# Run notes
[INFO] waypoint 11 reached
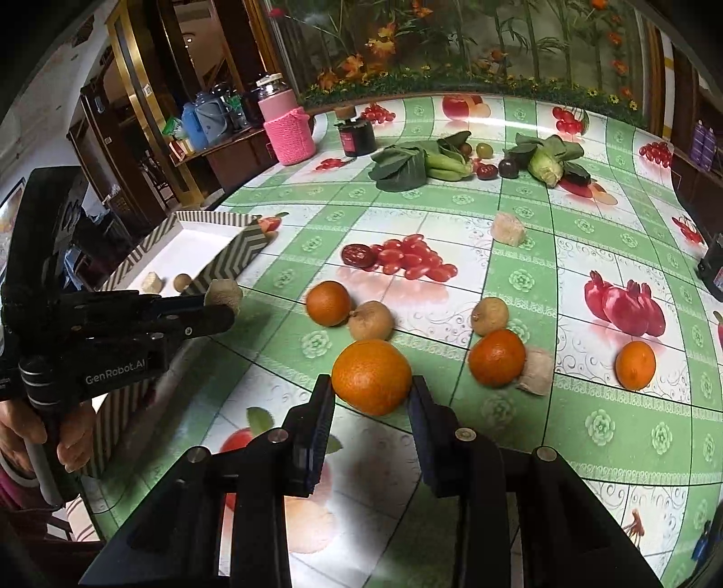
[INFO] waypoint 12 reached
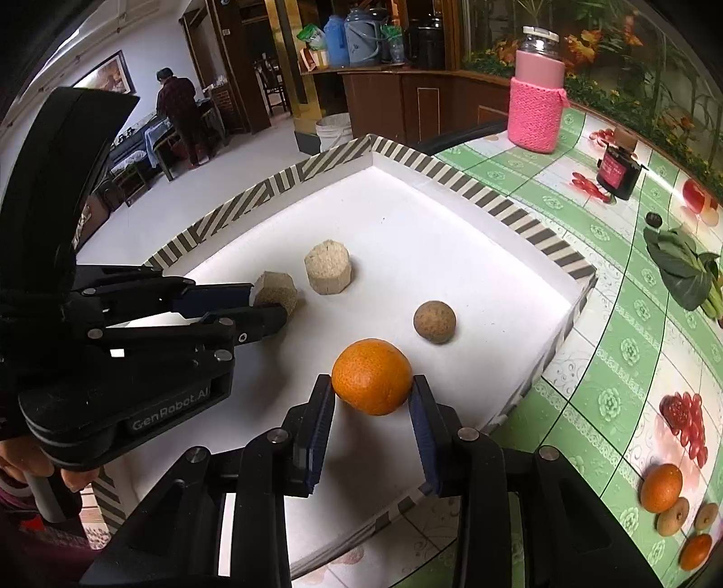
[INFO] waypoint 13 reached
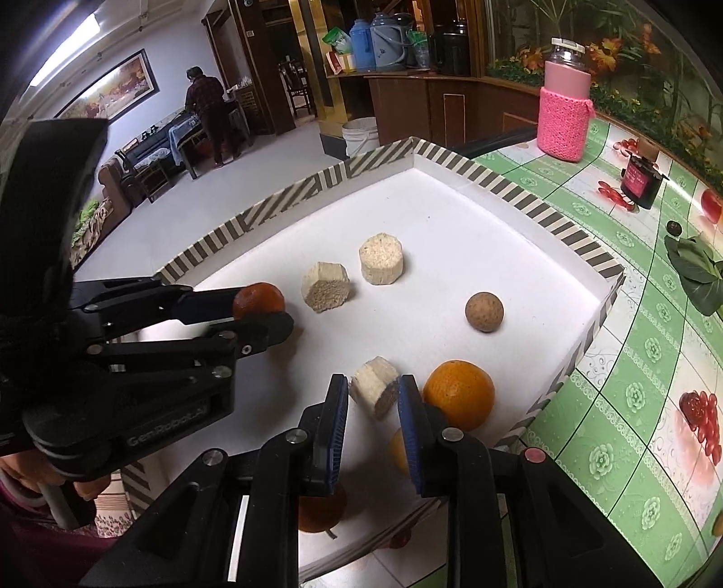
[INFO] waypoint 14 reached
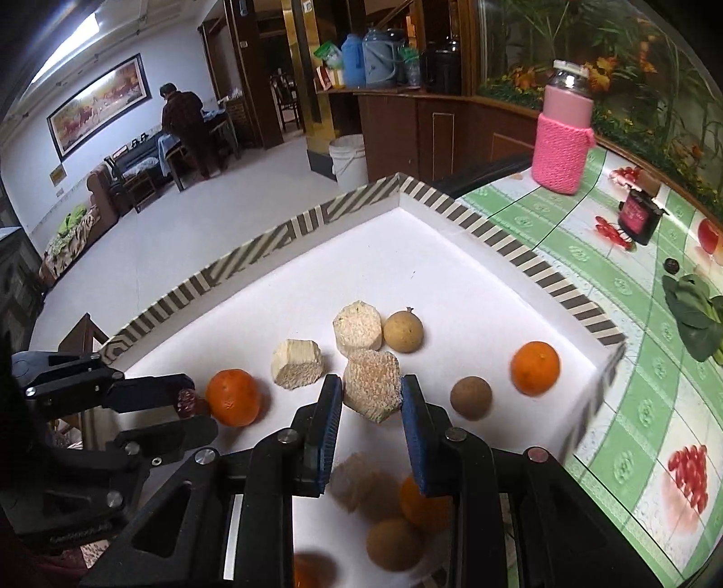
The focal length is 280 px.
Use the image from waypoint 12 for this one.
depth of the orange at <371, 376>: 10.4 centimetres
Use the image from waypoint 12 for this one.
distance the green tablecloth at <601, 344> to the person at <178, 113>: 355.8 centimetres
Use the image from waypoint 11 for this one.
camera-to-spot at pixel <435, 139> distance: 40.8 centimetres
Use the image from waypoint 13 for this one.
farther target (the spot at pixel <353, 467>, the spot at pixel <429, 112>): the spot at pixel <429, 112>
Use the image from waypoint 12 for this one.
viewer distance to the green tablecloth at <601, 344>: 13.7 centimetres
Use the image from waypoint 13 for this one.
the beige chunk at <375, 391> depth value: 12.0 centimetres
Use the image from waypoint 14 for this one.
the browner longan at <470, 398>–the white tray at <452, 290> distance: 8.6 centimetres
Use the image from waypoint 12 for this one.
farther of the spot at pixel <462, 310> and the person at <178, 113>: the person at <178, 113>
